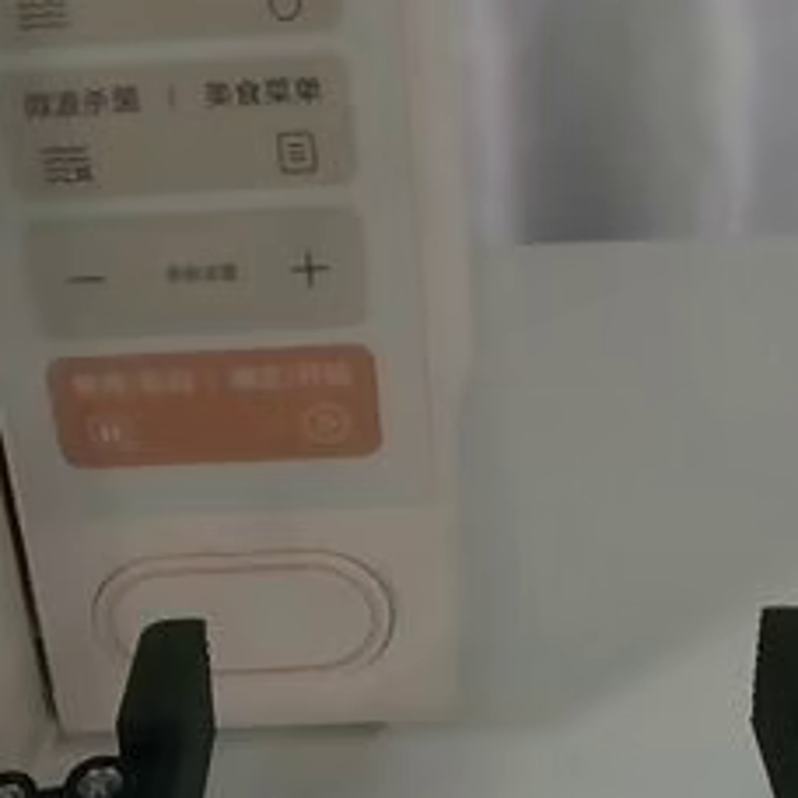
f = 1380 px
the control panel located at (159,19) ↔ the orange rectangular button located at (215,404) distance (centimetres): 7
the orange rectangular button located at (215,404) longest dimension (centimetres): 6
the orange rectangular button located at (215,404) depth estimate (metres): 0.25
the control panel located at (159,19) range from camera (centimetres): 22
